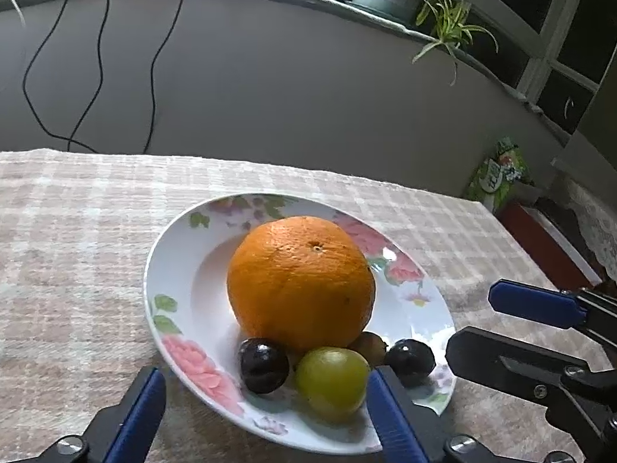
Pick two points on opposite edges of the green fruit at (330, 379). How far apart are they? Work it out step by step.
Actual size ≈ 3.1 cm
Opposite edges: (322, 419), (338, 347)
Apparent size = sqrt((338 - 322)^2 + (419 - 347)^2) = 74 px
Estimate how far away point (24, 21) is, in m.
0.343
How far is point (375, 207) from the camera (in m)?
0.356
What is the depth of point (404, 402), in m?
0.088
